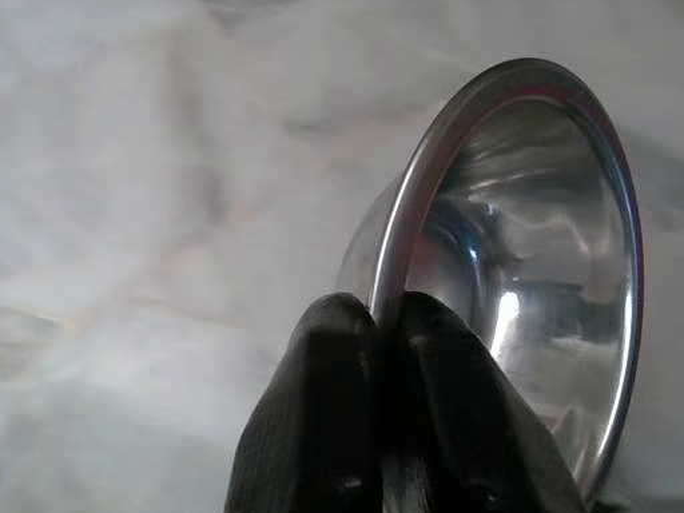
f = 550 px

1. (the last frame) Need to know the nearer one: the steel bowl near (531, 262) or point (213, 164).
The steel bowl near (531, 262)
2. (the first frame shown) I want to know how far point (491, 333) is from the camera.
Approximately 18.3 centimeters
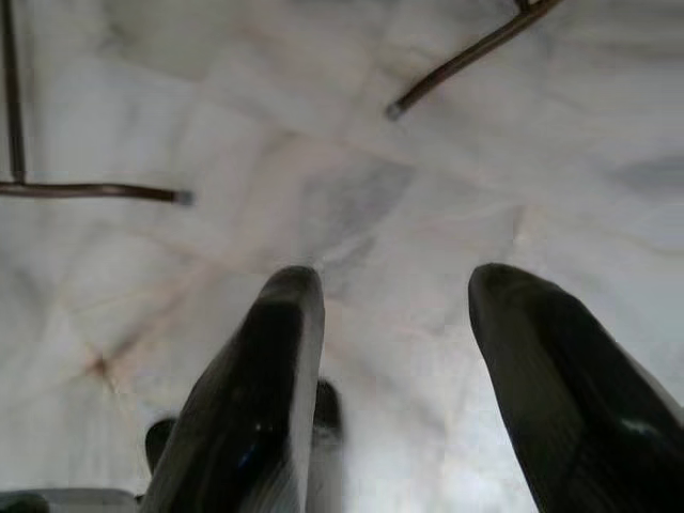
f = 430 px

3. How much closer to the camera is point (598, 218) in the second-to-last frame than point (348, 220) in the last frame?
52.5 centimeters
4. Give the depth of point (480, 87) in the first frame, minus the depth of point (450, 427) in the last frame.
-51.0 centimeters
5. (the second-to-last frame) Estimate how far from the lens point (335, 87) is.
Approximately 80.7 centimeters
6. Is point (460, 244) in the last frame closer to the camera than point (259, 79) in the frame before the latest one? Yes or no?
Yes
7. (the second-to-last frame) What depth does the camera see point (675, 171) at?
Approximately 82.6 centimeters
